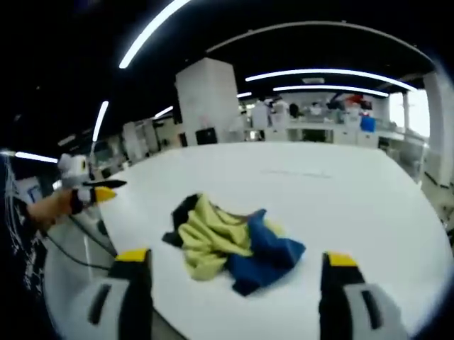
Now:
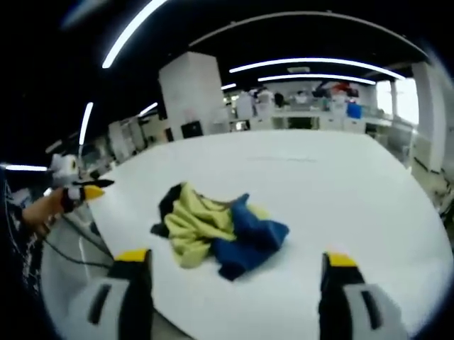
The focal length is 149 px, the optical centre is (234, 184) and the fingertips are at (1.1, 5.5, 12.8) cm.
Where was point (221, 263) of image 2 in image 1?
[235, 278]
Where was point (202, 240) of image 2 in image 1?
[217, 254]
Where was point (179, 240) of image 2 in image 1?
[193, 252]
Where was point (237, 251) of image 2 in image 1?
[252, 267]
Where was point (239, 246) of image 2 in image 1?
[255, 263]
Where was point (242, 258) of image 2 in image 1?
[257, 275]
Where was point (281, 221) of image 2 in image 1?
[298, 240]
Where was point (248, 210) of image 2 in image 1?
[265, 226]
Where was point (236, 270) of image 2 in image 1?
[250, 286]
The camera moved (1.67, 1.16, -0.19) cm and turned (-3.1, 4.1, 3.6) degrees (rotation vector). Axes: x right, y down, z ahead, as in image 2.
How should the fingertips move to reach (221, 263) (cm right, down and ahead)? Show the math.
Same point in image 1: (235, 278)
Lens distortion: too large to triangulate
Depth ≈ 19.2 cm
Right of the camera ≈ -1.8 cm
Down from the camera ≈ 11.3 cm
Offset = (right, down, depth) - fingertips = (-1.8, 11.3, 19.2) - (1.1, 5.5, 12.8) = (-2.9, 5.8, 6.4) cm
Is that point where the fingertips would close? no
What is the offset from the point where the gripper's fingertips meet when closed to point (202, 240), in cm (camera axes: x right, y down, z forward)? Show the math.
Same point in image 1: (217, 254)
Lens distortion: small
With the camera's turn undone = (217, 254) rotated by (3.1, -4.1, -3.6) degrees = (211, 246)
Parallax in x = 211 - 202 = 9 px, too small to triangulate
Depth ≈ 25.0 cm
Right of the camera ≈ -5.6 cm
Down from the camera ≈ 10.1 cm
Offset = (right, down, depth) - fingertips = (-5.6, 10.1, 25.0) - (1.1, 5.5, 12.8) = (-6.7, 4.6, 12.2) cm
Is that point where the fingertips would close? no
